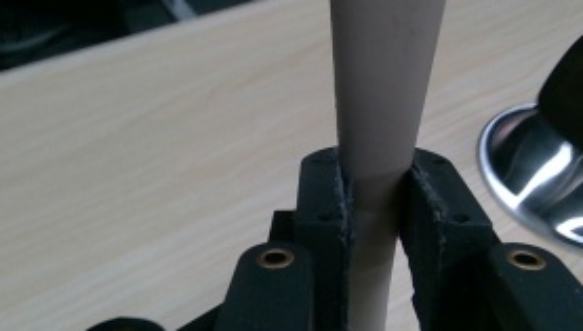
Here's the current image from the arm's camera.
How far is it from the spot at pixel (382, 106) over to pixel (510, 26) in inches?
17.9 inches
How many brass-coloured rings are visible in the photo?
Two rings
Along the viewing direction, how far away is pixel (97, 180) in inches?
12.7 inches
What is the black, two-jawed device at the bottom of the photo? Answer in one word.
Gripper
Find the depth of pixel (367, 110). Report lengths in inches.
3.1 inches
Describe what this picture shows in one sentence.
A black gripper holds a smooth greyish-beige rod above a light wood-grain surface, with a shiny, rounded metal object at the right edge.
Checking: how far is the spot at pixel (382, 106) from my camera right now in inches?
3.0 inches
